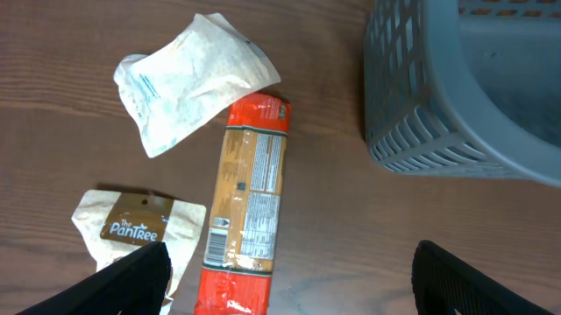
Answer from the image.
Operator: Which side of the frame must the orange pack be shifted toward so it is in line with the gripper?
Robot: right
Operator: To reach the orange pack, which vertical direction in the picture must the white pouch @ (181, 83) travel?
Robot: down
Operator: Along the image's horizontal axis, which side of the jaws does the white pouch fall on?
Robot: left
Operator: Would a 700mm advance along the gripper axis leave the fingertips short of the level of the white pouch? Answer yes or no.
Robot: no
